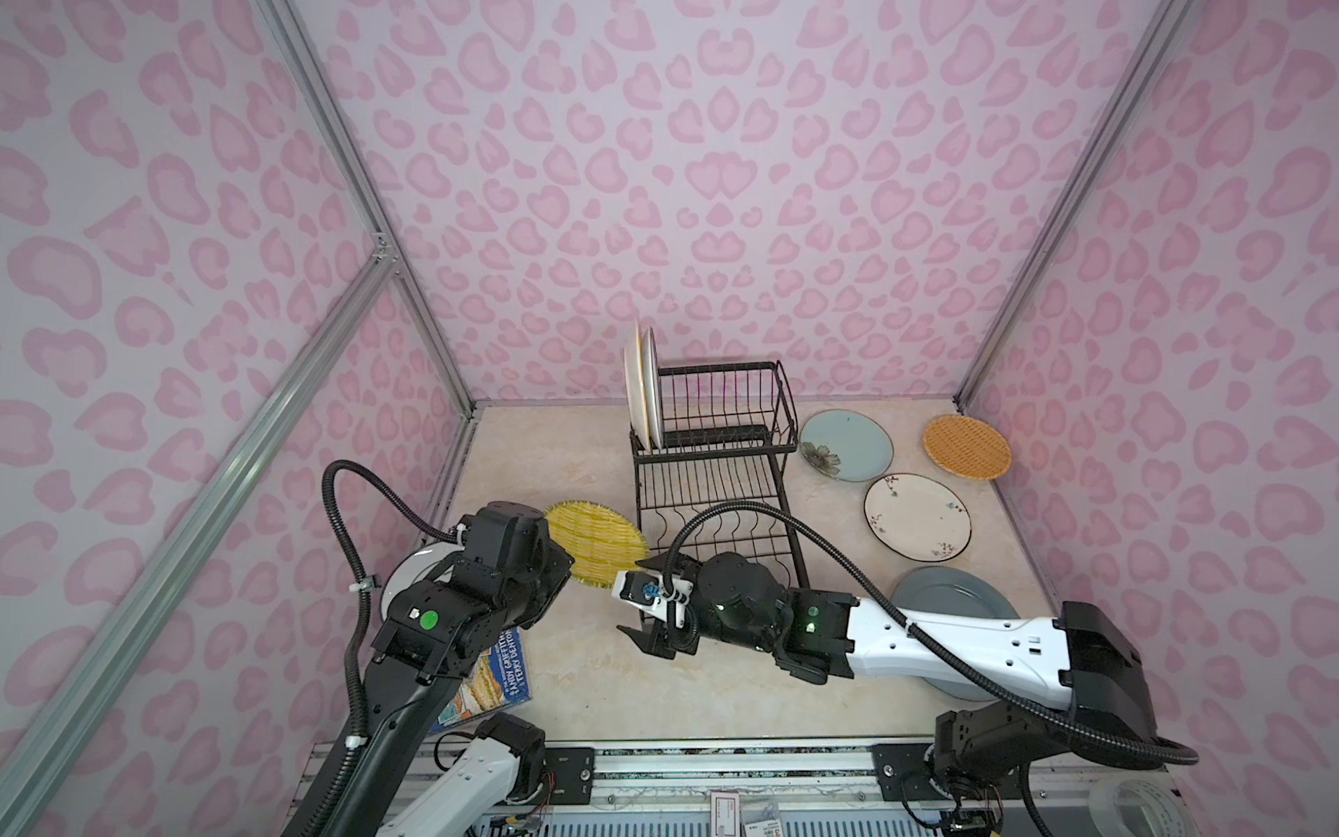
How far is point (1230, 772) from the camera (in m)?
0.669
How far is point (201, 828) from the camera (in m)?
0.600
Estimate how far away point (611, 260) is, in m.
0.997
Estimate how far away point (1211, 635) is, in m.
0.696
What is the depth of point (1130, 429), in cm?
82.1
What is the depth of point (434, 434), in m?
1.143
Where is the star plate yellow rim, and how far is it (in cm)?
(634, 359), 72.5 cm
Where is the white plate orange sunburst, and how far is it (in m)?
(654, 411), 0.917 m
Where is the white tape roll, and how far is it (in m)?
(1167, 820), 0.693 m
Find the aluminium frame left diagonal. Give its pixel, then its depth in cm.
(175, 563), 53.6 cm
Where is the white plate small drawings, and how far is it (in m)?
(913, 515), 1.024 m
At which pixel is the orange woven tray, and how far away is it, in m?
(969, 448), 1.127 m
